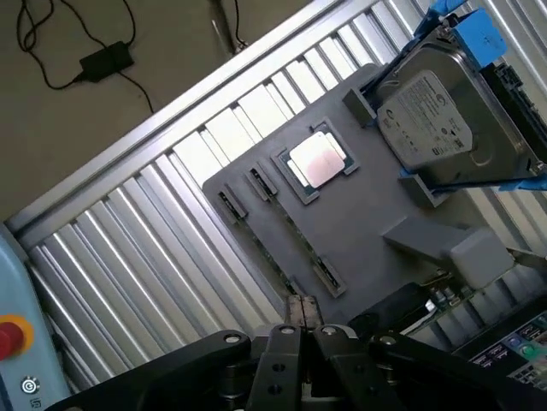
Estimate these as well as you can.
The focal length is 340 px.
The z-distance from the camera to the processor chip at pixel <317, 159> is 311 mm.
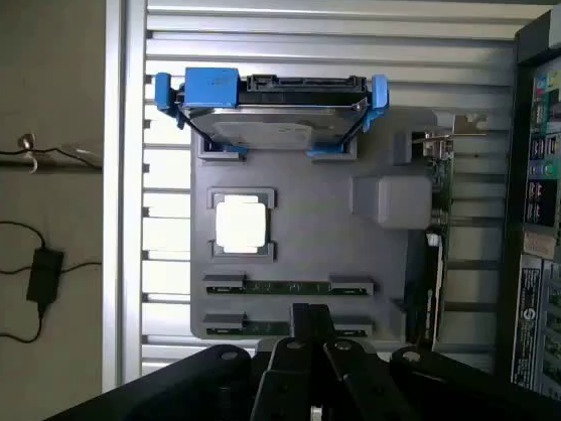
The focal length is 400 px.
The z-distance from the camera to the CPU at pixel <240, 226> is 339 mm.
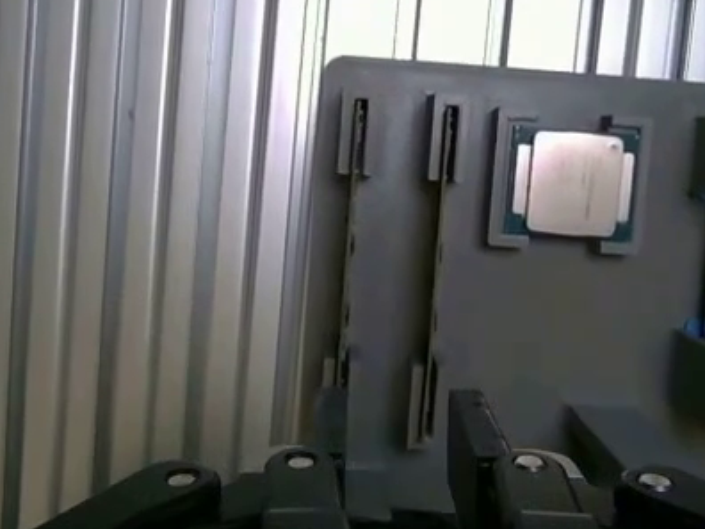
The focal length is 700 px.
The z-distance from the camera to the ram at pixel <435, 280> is 300 mm.
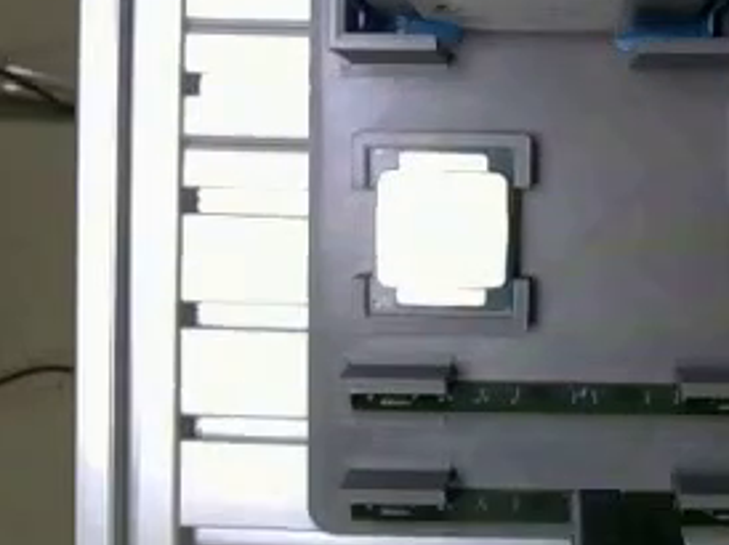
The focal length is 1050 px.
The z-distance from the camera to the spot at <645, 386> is 340 mm.
